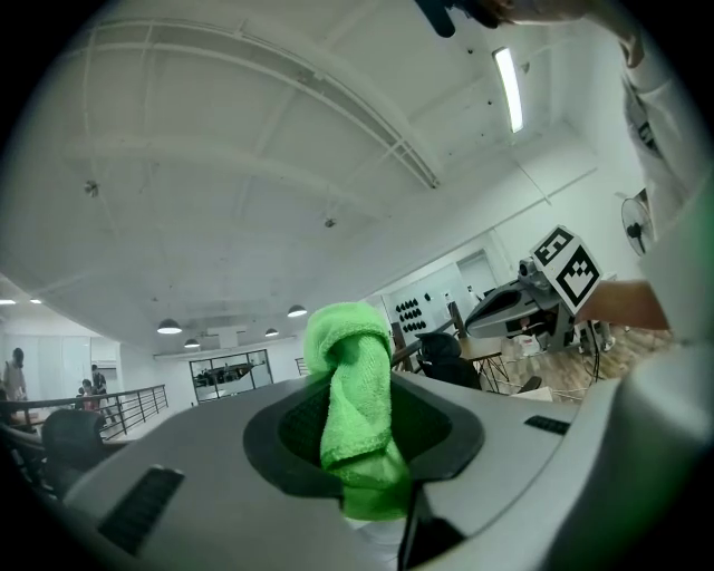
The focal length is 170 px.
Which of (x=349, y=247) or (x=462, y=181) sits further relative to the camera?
(x=349, y=247)

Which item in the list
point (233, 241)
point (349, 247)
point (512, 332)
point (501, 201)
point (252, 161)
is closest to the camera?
point (512, 332)

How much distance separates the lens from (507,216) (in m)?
2.14

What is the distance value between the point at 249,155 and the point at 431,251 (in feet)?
10.78

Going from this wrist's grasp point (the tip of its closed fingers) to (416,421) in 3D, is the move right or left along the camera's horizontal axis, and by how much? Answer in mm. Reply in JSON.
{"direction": "right", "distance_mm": 20}

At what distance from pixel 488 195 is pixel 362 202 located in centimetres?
231.3

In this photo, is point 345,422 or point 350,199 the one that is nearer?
point 345,422

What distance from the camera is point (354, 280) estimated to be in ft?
13.64

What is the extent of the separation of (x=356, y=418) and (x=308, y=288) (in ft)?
17.89

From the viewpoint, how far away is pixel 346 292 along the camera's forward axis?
4337 millimetres

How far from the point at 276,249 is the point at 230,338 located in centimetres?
384.0

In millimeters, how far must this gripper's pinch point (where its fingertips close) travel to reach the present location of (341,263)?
4376

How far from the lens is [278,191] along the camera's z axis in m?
2.31

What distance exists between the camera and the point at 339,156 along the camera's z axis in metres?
2.10

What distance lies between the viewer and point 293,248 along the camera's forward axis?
3.71m

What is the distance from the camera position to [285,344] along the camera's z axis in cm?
655.4

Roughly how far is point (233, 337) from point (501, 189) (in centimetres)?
806.7

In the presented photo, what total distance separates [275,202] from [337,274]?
8.105ft

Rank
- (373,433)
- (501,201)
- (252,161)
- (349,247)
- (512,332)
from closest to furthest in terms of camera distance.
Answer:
(373,433), (512,332), (252,161), (501,201), (349,247)

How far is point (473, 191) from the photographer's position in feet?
8.04

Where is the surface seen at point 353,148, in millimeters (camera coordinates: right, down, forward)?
(-75, -1973, 2028)

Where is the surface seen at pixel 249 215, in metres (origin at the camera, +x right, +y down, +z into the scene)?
(-1.908, -1.230, 2.528)

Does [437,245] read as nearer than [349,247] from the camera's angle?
Yes

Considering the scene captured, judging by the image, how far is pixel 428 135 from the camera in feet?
6.35

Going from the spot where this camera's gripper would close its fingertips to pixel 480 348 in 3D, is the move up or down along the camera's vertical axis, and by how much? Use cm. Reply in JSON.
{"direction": "down", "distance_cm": 56.7}

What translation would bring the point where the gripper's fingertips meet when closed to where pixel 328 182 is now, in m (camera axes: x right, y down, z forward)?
(-0.498, -1.764, 2.390)

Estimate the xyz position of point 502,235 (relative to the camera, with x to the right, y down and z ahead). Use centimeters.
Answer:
(239.3, -83.1, 223.3)
